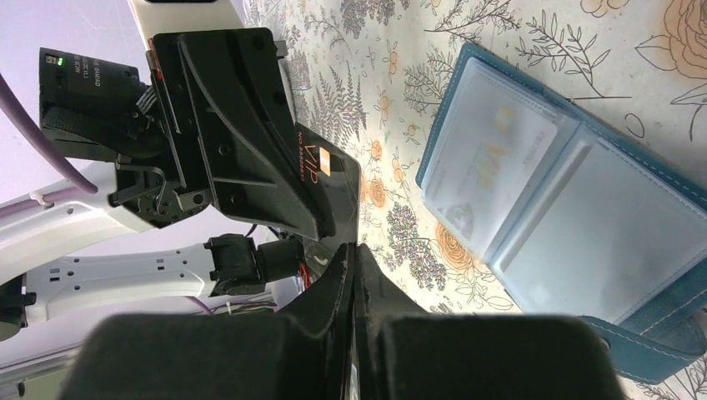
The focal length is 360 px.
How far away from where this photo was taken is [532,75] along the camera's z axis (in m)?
0.176

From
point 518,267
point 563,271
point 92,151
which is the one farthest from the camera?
point 92,151

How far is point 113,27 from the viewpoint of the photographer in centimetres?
62.3

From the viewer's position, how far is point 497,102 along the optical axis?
0.180 meters

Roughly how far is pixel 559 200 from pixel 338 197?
10.2 centimetres

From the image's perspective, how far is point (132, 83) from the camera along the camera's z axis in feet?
0.785

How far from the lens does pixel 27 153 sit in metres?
0.613

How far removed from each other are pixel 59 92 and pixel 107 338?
0.251 m

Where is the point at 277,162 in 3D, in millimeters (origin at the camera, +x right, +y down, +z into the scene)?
(-39, -21, 177)

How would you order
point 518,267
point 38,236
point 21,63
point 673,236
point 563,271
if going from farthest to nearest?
point 21,63, point 38,236, point 518,267, point 563,271, point 673,236

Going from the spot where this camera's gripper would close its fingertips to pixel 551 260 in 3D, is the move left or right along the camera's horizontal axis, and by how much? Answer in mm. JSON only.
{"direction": "right", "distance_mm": 95}

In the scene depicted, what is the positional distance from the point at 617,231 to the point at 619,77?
0.202 feet

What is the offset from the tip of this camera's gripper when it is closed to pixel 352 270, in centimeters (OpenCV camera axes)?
(-0.1, 0.1, -4.3)

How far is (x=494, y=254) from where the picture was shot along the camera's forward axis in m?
0.205

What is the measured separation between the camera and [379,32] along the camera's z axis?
288mm

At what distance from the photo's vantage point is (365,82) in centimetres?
32.2

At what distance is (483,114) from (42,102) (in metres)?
0.253

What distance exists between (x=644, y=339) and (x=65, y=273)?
20.14 inches

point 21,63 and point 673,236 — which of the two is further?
point 21,63

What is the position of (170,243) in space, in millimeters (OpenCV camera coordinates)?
(-402, 86, 774)

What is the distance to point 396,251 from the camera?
325mm

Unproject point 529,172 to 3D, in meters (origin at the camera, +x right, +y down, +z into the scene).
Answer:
(0.083, -0.015, 0.173)

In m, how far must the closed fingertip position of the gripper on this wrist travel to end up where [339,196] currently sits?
0.029

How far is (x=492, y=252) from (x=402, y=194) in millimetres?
107

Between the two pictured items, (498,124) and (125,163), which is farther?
(125,163)

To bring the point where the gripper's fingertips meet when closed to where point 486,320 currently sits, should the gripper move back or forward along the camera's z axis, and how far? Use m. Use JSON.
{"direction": "back", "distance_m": 0.117}
